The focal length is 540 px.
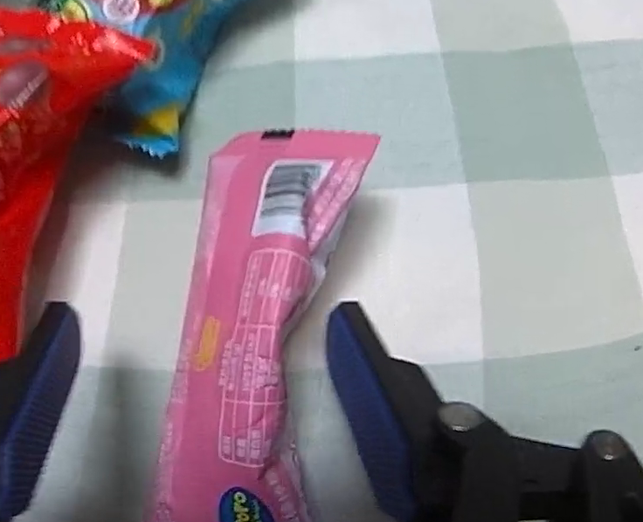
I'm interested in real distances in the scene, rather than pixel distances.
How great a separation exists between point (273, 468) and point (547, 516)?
0.186 feet

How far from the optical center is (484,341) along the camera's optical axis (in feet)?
0.461

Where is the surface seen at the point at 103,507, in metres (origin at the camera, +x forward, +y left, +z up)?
(0.125, 0.054, -0.068)

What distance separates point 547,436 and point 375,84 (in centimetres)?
12.2

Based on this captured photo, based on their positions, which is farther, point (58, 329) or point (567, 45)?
point (567, 45)

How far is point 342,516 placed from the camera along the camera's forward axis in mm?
125

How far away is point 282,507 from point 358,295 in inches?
2.44

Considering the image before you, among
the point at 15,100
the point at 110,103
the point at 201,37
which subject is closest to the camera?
the point at 15,100

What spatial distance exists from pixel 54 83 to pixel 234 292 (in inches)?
2.94

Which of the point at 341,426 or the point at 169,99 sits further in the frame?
the point at 169,99

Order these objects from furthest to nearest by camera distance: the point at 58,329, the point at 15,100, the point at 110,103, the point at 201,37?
the point at 201,37 > the point at 110,103 > the point at 15,100 > the point at 58,329

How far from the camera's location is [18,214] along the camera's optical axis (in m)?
0.129

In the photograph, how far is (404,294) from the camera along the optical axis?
14.7cm

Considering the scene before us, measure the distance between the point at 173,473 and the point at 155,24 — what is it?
0.128m

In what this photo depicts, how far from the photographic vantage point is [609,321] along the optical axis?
0.139m

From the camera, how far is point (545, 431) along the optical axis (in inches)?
5.13

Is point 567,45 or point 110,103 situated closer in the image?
point 110,103

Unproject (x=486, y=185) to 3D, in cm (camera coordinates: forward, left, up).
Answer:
(15.8, -5.1, 2.1)

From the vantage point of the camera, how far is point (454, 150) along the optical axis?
162mm

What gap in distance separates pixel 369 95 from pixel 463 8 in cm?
5.8

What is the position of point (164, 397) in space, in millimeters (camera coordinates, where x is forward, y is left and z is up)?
(138, 41, -38)

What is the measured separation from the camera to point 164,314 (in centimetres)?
14.6

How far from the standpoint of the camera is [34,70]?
0.122m
